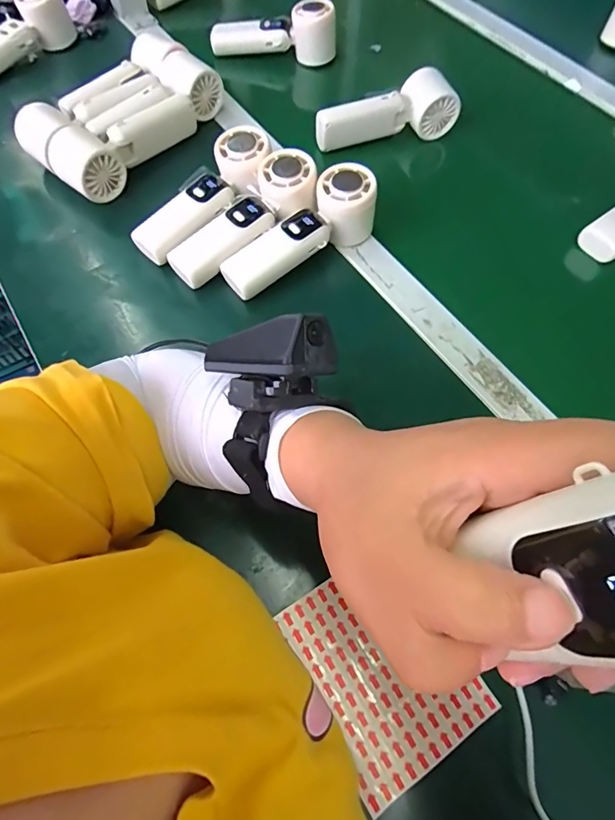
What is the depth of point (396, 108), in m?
0.501
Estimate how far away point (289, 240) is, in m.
0.412
